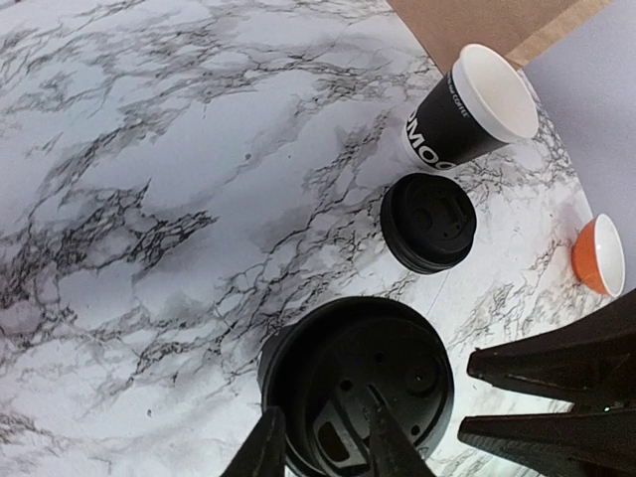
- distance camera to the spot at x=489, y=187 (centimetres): 35
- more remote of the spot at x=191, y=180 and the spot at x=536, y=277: spot at x=536, y=277
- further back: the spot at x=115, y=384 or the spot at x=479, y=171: spot at x=479, y=171
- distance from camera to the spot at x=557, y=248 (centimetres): 38
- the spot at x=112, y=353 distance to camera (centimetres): 19
